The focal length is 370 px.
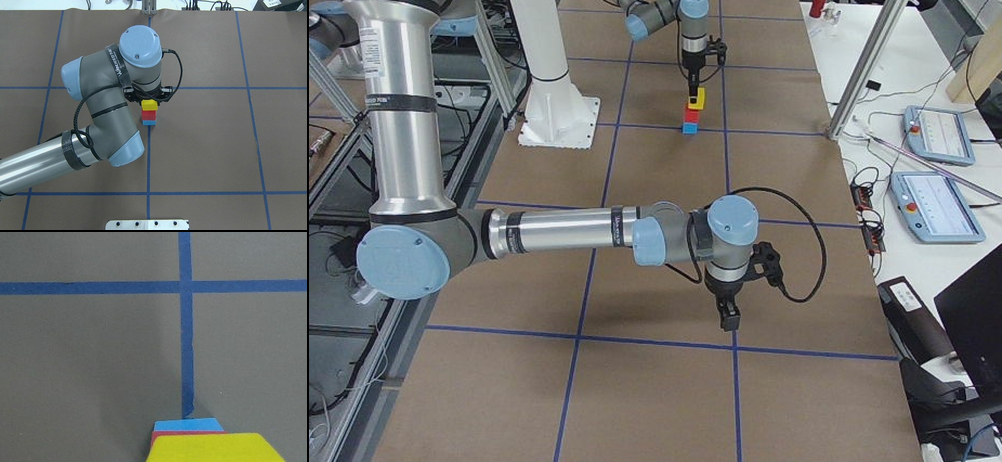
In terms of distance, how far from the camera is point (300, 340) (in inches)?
11.51

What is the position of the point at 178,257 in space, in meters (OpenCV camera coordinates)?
(0.020, -0.073, 0.296)

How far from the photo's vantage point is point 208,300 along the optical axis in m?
0.296

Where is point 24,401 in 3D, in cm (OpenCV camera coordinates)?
(-10.1, 4.3, 30.2)

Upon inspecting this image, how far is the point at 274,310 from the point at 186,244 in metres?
0.091

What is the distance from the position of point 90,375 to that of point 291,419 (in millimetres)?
166

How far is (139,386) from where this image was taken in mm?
298

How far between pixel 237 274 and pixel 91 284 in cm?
11.9

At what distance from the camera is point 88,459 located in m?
0.300

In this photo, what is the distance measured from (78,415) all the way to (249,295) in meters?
0.168

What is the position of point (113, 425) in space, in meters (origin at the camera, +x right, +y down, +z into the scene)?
(-0.032, 0.062, 0.299)

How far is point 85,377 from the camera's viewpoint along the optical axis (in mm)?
300

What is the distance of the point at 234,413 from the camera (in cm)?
29.5

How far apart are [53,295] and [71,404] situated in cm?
8.8

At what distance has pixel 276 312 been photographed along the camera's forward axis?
293mm

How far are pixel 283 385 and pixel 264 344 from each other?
0.120 feet

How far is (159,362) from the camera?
0.297m

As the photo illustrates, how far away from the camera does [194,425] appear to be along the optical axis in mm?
280
